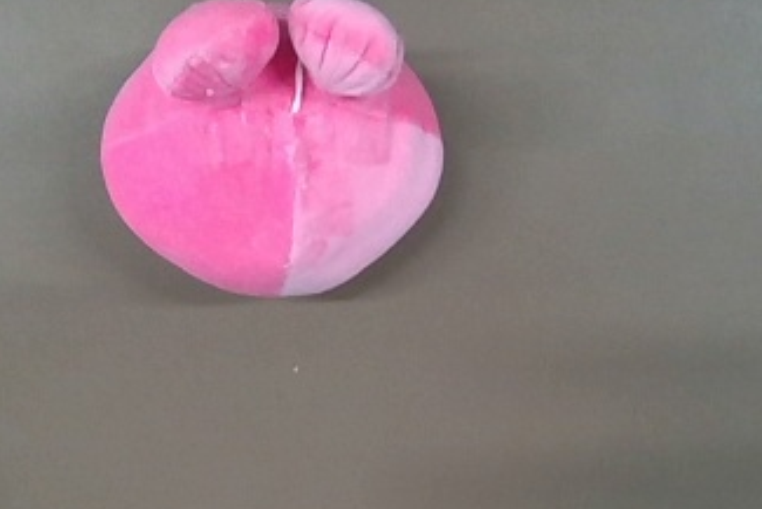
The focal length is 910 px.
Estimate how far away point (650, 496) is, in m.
0.62
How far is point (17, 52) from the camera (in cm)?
55.9
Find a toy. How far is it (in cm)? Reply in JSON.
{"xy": [270, 148], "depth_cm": 44.4}
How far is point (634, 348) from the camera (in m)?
0.59
